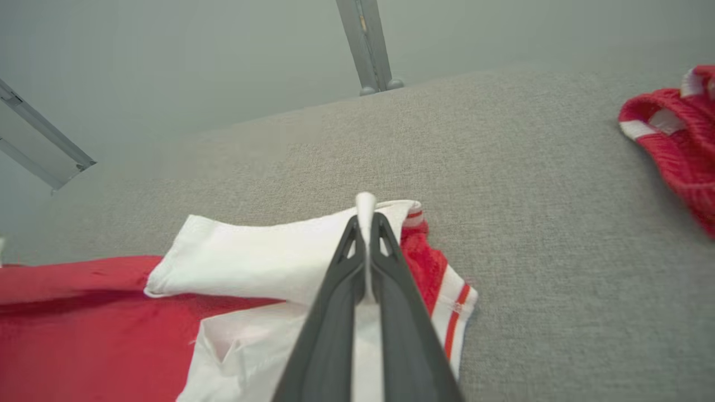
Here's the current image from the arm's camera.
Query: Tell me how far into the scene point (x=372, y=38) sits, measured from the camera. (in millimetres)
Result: Approximately 578mm.
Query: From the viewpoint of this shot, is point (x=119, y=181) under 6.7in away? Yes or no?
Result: no
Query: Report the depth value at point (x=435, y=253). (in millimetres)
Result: 141mm or so.
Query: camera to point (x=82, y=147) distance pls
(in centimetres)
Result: Approximately 88.2cm.
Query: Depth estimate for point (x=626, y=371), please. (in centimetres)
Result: Close to 11.2cm.
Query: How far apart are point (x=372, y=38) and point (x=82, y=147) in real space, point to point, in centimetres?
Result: roughly 101.0cm
